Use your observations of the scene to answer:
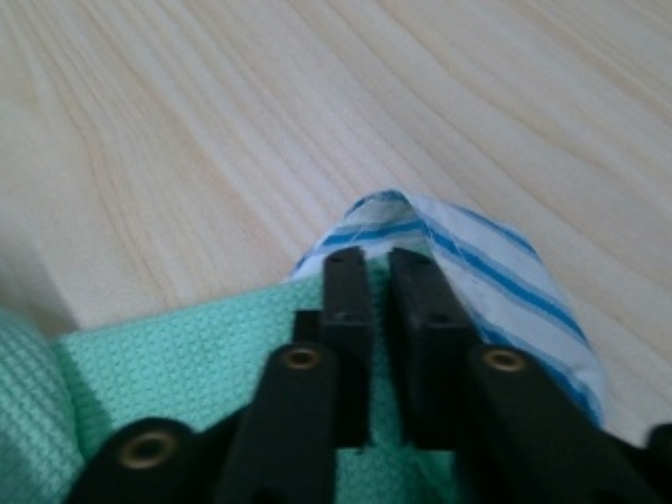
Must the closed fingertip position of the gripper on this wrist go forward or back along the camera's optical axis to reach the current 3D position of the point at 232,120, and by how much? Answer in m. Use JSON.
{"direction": "forward", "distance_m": 0.024}

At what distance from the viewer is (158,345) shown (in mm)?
90

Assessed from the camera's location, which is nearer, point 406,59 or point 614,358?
point 614,358

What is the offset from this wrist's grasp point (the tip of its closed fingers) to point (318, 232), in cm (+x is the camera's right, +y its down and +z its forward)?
(-1.2, -1.2, 1.0)

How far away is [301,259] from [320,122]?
0.145 ft

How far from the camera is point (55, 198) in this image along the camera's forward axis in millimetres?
127

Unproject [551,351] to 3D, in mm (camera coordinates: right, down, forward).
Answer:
(43, 20, 91)

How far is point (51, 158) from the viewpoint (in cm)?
13.2

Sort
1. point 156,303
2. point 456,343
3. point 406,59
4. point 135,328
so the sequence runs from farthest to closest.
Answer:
point 406,59 > point 156,303 > point 135,328 > point 456,343

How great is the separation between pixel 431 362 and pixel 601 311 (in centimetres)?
6.8

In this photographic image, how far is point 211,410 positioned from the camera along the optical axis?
0.09 m

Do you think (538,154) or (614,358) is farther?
(538,154)

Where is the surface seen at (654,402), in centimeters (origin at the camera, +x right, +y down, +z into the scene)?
(7.4, 3.5, 10.7)

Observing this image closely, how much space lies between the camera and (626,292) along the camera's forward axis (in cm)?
11.7

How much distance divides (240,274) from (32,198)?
0.07 meters

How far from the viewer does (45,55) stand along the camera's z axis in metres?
0.15

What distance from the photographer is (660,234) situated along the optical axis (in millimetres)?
123

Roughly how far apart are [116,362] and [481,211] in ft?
0.32

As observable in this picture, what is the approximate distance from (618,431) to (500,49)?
11.4cm

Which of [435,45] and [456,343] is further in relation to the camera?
[435,45]

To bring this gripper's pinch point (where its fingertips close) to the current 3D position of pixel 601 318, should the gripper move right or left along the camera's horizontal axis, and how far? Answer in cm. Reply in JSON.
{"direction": "right", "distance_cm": 5.9}

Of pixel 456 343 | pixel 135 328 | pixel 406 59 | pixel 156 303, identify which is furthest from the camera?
pixel 406 59

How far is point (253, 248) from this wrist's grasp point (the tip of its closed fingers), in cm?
3.1

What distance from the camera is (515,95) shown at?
13.9 cm

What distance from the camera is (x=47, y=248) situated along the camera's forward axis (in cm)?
12.1

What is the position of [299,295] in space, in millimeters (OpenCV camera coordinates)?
(-8, 9, 93)

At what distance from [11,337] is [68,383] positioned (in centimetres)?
1.4
